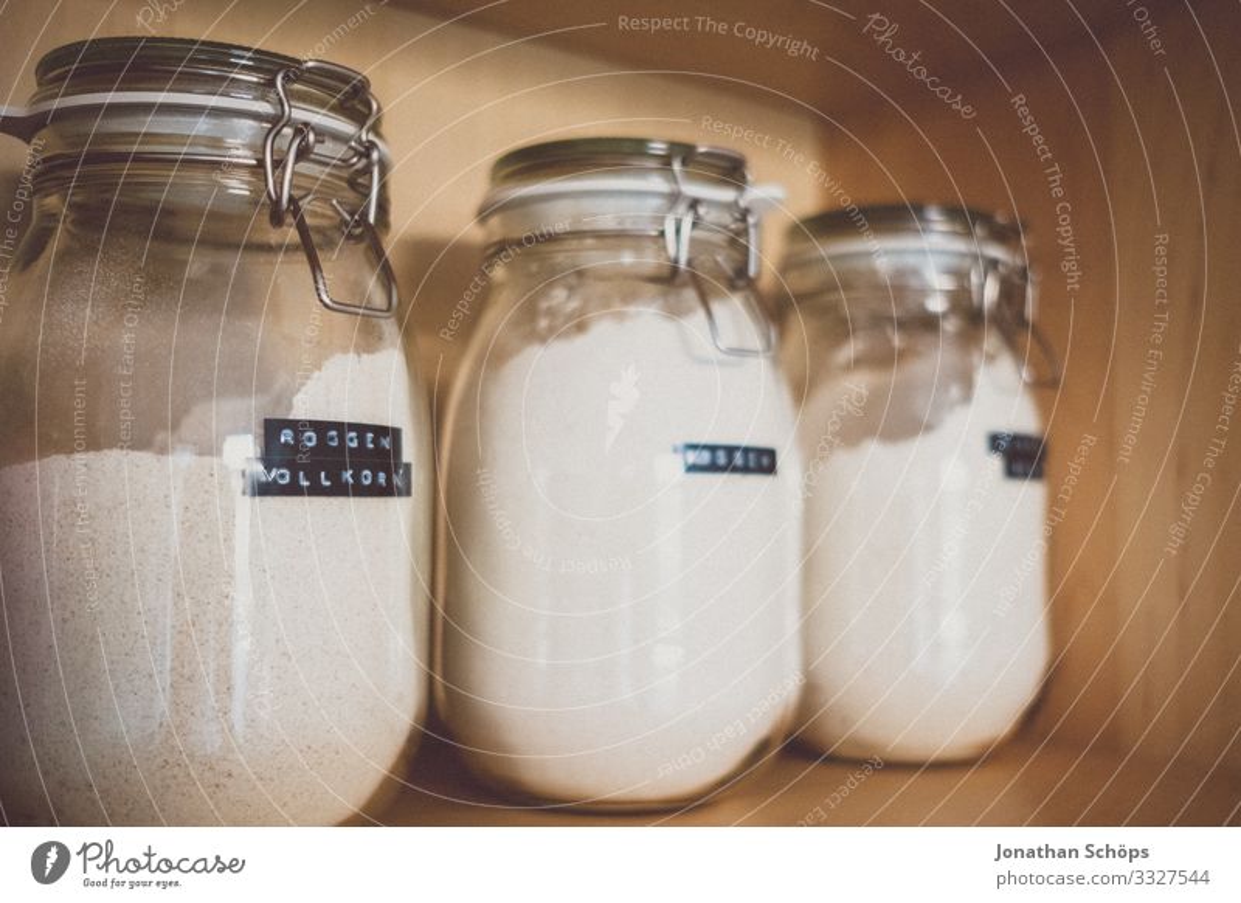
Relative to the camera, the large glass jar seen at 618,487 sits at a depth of 47.2 cm.
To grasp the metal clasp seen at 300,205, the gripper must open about 3.3 cm.
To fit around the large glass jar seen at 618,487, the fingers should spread 10.8 cm.
